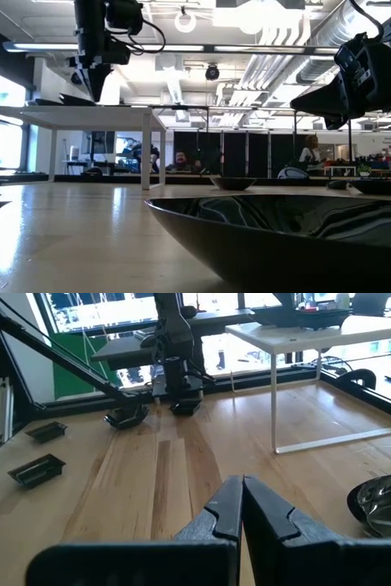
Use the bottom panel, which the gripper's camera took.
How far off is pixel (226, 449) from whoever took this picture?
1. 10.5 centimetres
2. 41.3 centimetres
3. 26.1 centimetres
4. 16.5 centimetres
2. 41.3 centimetres
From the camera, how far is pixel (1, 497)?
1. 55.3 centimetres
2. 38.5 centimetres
2. 38.5 centimetres
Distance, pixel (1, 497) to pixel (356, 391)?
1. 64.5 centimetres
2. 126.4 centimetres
1. 64.5 centimetres
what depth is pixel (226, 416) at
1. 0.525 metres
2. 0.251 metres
1. 0.525 metres
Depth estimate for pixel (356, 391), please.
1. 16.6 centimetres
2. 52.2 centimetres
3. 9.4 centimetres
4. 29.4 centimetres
2. 52.2 centimetres
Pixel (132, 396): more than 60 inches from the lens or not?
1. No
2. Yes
1. No
